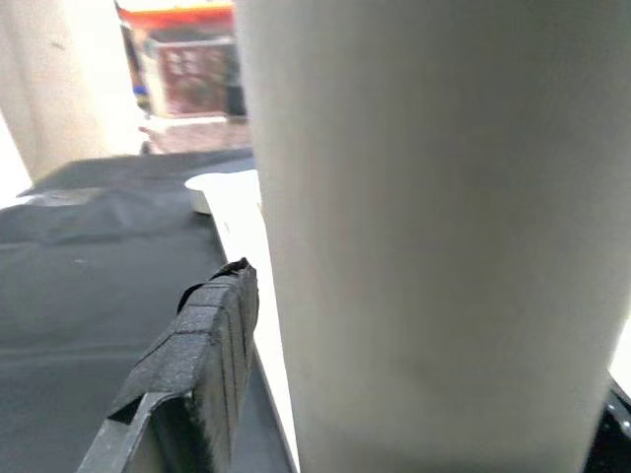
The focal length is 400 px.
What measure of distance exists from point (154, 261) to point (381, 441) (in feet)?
1.323

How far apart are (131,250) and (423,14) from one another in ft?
1.539

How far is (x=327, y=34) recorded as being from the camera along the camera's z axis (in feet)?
0.147

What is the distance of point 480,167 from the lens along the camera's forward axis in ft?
0.148

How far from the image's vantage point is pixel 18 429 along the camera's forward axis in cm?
24.5

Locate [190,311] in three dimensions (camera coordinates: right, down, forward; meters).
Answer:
(-0.023, 0.015, 0.075)

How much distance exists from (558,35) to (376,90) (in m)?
0.018

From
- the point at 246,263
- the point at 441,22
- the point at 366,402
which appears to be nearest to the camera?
the point at 441,22

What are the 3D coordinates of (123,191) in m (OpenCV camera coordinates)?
(-0.305, -0.066, 0.632)

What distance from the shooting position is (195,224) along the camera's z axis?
0.497 meters

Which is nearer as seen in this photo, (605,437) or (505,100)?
(505,100)

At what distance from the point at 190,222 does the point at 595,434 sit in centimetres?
48.7

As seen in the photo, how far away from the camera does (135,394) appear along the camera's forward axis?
2.35 inches

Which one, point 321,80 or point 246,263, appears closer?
point 321,80

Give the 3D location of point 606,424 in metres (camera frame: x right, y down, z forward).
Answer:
(0.046, 0.030, 0.063)

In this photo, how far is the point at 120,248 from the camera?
45.7 centimetres

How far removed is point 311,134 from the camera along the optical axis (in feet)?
0.171

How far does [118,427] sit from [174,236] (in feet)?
1.439

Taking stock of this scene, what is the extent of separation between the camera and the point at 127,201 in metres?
0.589

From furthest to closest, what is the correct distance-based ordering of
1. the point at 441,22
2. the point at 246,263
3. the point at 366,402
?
the point at 246,263
the point at 366,402
the point at 441,22

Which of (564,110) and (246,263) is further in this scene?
(246,263)

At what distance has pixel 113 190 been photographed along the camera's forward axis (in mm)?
642
